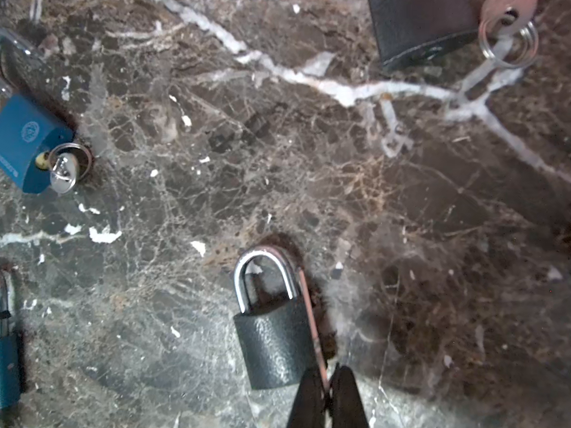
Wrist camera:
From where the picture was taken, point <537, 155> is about 9.5 centimetres away.
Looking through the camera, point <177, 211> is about 15.5 centimetres away.
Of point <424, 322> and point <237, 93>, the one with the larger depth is point <237, 93>.
